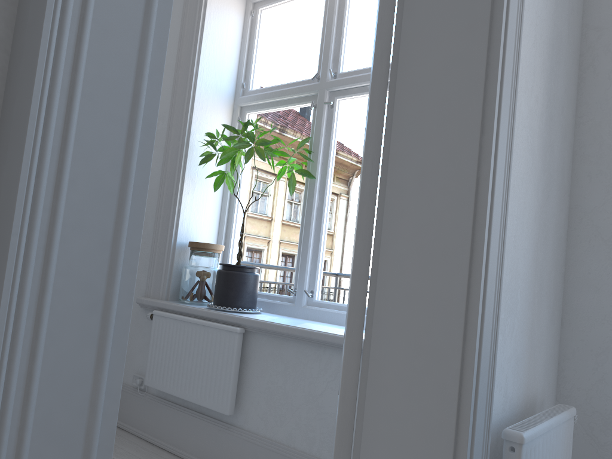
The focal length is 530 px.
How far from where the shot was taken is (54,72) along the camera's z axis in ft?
1.22

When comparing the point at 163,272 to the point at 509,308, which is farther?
the point at 163,272

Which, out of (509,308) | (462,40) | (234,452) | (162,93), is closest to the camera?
(462,40)

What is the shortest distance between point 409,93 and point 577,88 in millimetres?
876

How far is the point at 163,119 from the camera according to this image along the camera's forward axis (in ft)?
10.4

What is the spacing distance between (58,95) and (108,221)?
0.10 metres

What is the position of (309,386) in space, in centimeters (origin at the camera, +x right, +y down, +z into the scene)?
(1, 64, 224)

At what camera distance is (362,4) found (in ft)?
9.15

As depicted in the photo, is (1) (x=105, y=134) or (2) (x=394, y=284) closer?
(1) (x=105, y=134)

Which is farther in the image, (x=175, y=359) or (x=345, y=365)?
(x=175, y=359)

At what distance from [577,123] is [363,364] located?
113cm

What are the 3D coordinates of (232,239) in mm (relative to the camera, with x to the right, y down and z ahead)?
(-437, 33, 3165)

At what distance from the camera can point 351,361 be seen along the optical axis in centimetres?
115

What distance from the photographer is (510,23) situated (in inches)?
42.7

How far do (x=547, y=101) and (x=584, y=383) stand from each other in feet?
2.77

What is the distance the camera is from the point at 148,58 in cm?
43

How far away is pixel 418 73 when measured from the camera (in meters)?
1.15

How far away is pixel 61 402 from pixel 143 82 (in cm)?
25

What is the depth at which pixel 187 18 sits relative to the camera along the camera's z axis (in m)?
3.12

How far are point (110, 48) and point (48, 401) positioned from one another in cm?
27

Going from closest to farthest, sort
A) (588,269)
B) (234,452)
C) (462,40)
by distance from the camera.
(462,40) → (588,269) → (234,452)

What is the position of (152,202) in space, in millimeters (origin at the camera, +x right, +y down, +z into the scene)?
(-907, -182, 3124)

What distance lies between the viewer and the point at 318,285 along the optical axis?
8.94 feet
